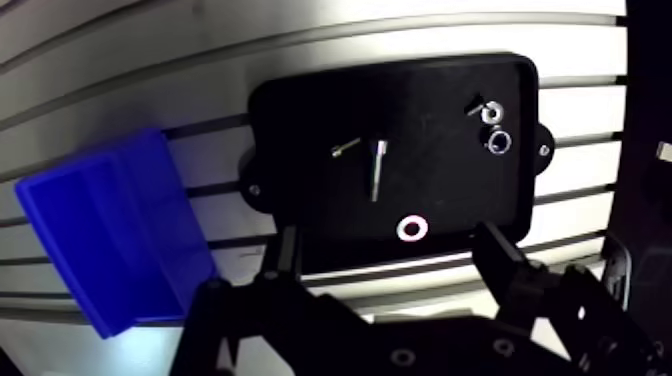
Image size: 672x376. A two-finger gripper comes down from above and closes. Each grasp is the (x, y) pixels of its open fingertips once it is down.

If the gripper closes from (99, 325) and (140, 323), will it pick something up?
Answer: No

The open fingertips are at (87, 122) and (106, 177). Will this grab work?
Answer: Yes

